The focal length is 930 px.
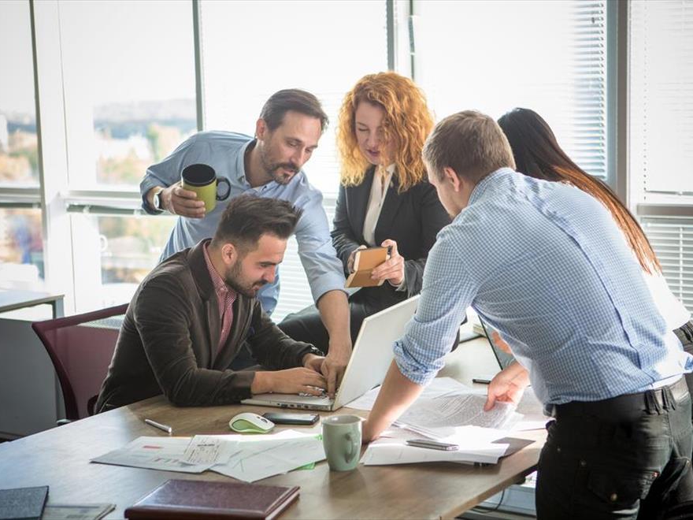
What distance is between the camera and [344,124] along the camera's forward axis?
11.6 ft

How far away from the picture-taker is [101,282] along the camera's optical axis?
17.9 feet

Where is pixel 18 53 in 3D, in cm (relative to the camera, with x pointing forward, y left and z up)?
(549, 191, 120)

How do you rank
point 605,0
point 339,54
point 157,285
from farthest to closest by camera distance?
point 339,54 > point 605,0 > point 157,285

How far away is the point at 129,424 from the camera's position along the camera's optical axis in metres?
2.33

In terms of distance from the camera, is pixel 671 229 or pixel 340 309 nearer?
pixel 340 309

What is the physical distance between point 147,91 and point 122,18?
43 cm

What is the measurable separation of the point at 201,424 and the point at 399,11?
2.60 meters

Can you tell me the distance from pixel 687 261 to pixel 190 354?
7.33 ft

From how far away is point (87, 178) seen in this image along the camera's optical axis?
5422 millimetres

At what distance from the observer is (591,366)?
1.81 meters

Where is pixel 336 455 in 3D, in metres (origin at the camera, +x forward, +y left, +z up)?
(1.94, 0.02, -0.41)

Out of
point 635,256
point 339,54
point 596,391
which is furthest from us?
point 339,54

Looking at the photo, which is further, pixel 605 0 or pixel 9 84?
pixel 9 84

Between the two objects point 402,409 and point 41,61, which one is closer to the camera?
point 402,409

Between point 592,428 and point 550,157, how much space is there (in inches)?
31.7

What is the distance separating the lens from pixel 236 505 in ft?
5.60

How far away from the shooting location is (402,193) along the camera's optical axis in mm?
3413

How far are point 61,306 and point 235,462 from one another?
2.61 m

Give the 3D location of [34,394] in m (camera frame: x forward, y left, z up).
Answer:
(4.42, 1.47, -0.63)

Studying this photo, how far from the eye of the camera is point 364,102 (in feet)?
11.2

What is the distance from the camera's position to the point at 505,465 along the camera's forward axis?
6.58 ft

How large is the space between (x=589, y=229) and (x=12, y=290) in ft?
11.6
